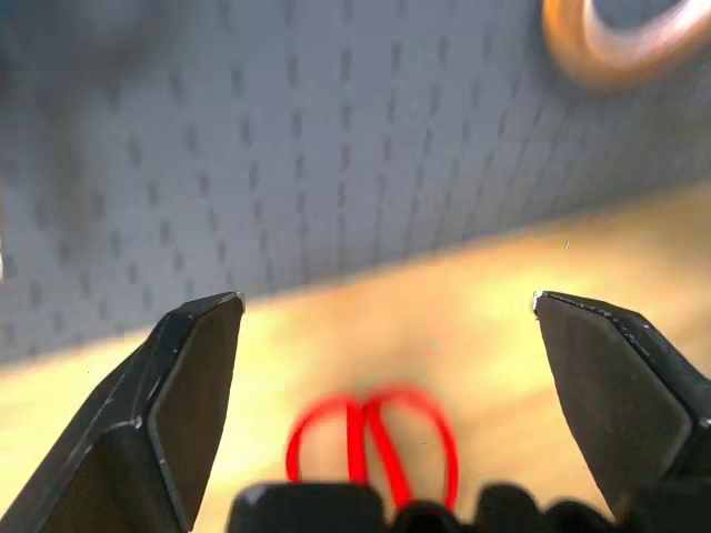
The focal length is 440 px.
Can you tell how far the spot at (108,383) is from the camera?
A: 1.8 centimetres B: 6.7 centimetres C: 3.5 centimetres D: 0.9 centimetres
B
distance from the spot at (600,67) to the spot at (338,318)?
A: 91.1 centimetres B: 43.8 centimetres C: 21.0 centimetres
C
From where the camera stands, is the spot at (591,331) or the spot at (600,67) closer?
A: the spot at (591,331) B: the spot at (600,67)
A
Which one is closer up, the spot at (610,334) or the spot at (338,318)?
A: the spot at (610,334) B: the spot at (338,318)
A
